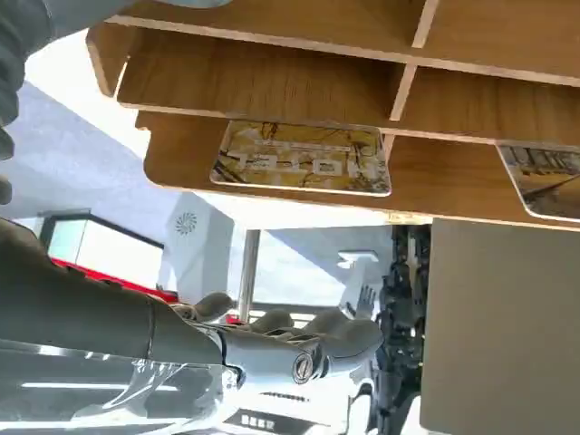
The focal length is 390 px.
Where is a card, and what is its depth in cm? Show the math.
Position in the image: (302, 158)
Opposite edges: (219, 150), (384, 162)
Apparent span = √((384 - 219)² + (162 - 150)²) = 165 px
True span ≈ 5.7 cm
Depth = focal length · true span / apparent span = 390 · 5.7 / 165 = 13.5 cm
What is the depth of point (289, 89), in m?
0.149
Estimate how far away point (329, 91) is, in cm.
14.9
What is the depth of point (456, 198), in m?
0.177
